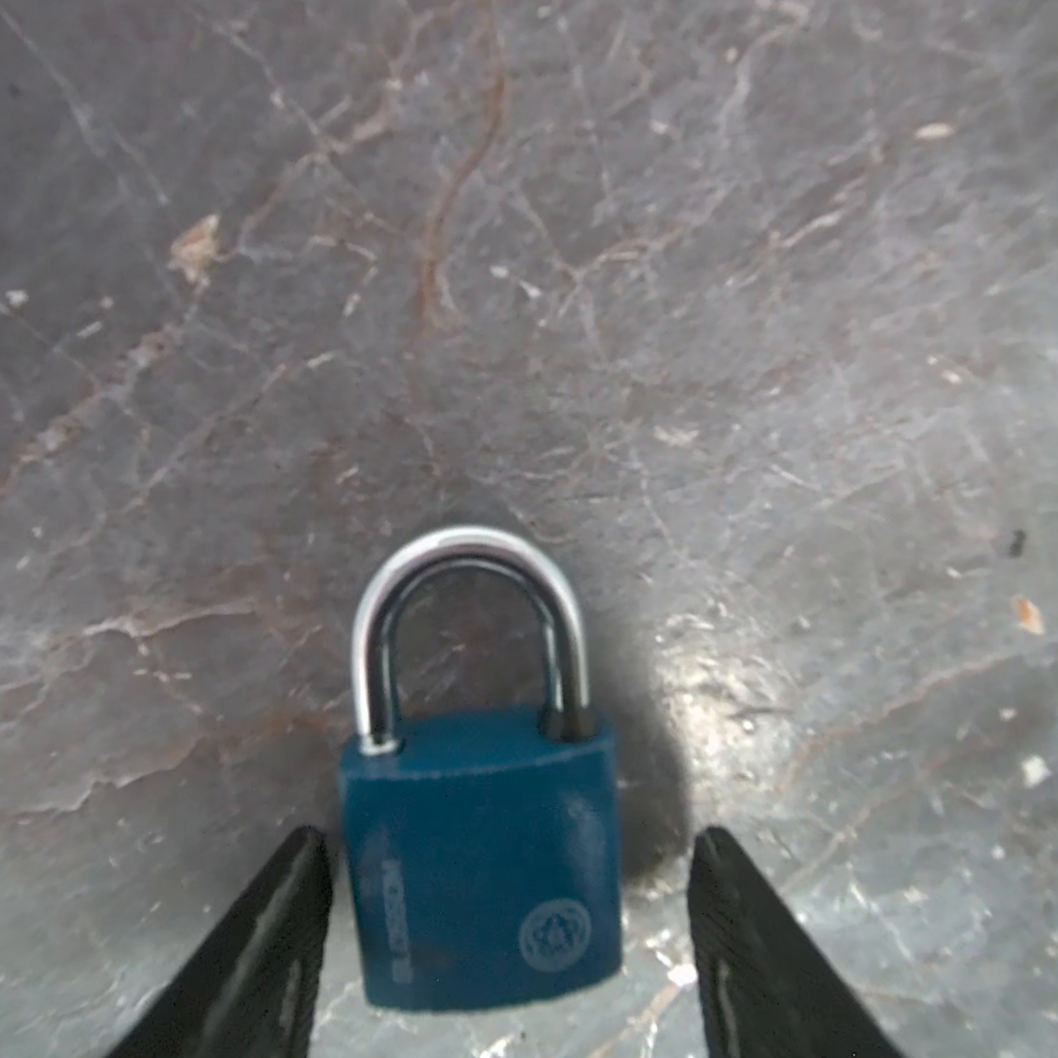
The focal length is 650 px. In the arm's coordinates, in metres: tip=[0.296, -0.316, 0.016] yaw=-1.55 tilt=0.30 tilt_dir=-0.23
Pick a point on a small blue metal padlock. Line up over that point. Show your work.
Small blue metal padlock: pixel (483, 835)
Where the gripper would land: (498, 873)
Gap right in the image ≈ -0.003 m
Gap up in the image ≈ 0.011 m
Image right, in the arm's axes = (cos(yaw), sin(yaw)) = (cos(-1.55), sin(-1.55)) = (0.021, -1.000)
Image up, in the arm's axes = (-sin(yaw), cos(yaw)) = (1.000, 0.021)
Move = gap right × image right + gap up × image up = -0.003 × (0.021, -1.000) + 0.011 × (1.000, 0.021) = (0.011, 0.003) m
New position = tip + move = (0.296, -0.316) + (0.011, 0.003) = (0.307, -0.313) m
Length of the move = √(0.011² + 0.003²) = 0.011 m
Already lined up (within 0.02 m)? 0.011 < 0.02, so yes
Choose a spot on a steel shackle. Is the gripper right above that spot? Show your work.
Steel shackle: pixel (488, 549)
Where the gripper would land: (498, 873)
Gap right in the image ≈ 0.000 m
Gap up in the image ≈ 0.044 m
Image right, in the arm's axes = (cos(yaw), sin(yaw)) = (cos(-1.55), sin(-1.55)) = (0.021, -1.000)
Image up, in the arm's axes = (-sin(yaw), cos(yaw)) = (1.000, 0.021)
Move = gap right × image right + gap up × image up = 0.000 × (0.021, -1.000) + 0.044 × (1.000, 0.021) = (0.044, 0.001) m
New position = tip + move = (0.296, -0.316) + (0.044, 0.001) = (0.340, -0.315) m
Length of the move = √(0.044² + 0.001²) = 0.044 m
Lined up (within 0.02 m)? 0.044 ≥ 0.02, so no
